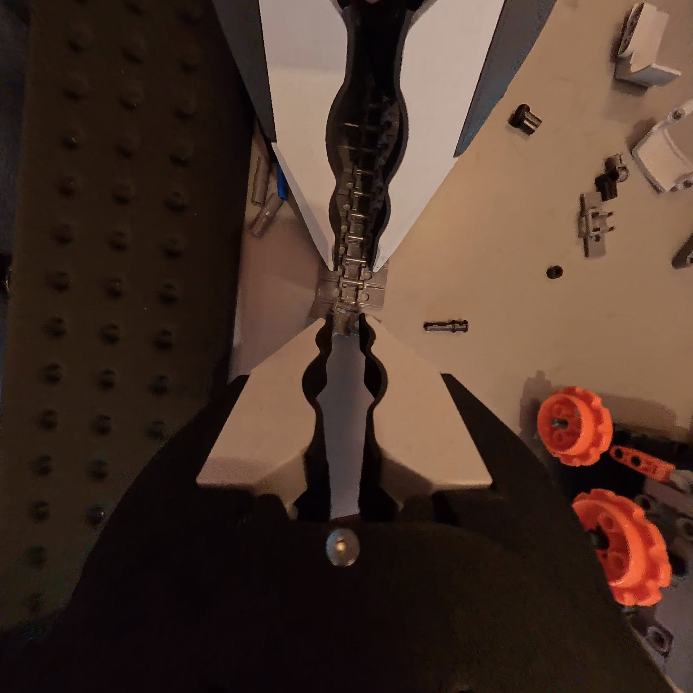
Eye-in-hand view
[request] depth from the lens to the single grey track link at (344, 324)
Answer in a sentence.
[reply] In camera coordinates, the single grey track link at (344, 324) has a depth of 16.4cm.
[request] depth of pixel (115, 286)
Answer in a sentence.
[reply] In camera coordinates, pixel (115, 286) has a depth of 13.6cm.
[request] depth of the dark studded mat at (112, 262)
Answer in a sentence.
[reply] In camera coordinates, the dark studded mat at (112, 262) has a depth of 13.5cm.
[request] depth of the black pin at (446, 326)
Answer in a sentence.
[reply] In camera coordinates, the black pin at (446, 326) has a depth of 16.7cm.
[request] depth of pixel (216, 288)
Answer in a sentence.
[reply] In camera coordinates, pixel (216, 288) has a depth of 14.5cm.
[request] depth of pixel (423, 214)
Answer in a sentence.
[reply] In camera coordinates, pixel (423, 214) has a depth of 16.9cm.
